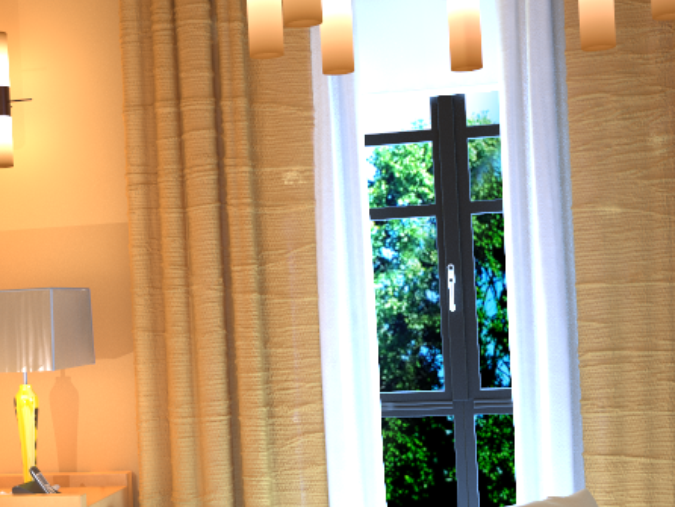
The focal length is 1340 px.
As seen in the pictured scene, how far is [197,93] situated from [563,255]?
4.88 ft

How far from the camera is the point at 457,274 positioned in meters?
5.44

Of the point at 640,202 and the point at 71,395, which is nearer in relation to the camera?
the point at 640,202

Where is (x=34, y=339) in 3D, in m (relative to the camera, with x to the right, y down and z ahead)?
(-1.08, 0.31, 4.68)

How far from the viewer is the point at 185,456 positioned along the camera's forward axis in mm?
5085

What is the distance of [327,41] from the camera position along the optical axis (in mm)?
3683

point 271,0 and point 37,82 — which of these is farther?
point 37,82

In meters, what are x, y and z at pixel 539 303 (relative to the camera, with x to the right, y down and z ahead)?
(0.73, 0.19, 5.03)

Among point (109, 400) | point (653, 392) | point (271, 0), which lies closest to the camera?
point (271, 0)

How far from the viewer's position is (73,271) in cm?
539

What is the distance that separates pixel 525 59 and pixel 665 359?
120 centimetres

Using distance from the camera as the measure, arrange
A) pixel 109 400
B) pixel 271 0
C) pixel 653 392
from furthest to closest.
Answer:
1. pixel 109 400
2. pixel 653 392
3. pixel 271 0

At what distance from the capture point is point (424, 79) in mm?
5469

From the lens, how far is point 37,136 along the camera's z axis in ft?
17.8

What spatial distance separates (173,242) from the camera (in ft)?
16.8

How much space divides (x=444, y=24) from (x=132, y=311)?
5.51 feet

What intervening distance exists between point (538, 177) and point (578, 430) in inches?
37.2

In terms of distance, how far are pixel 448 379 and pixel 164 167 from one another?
1422 millimetres

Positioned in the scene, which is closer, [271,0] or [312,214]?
[271,0]

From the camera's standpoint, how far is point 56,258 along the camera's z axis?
5.40 m

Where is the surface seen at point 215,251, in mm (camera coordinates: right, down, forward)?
(-464, -6, 5108)

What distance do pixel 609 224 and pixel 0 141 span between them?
2322 mm

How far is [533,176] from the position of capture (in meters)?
5.04
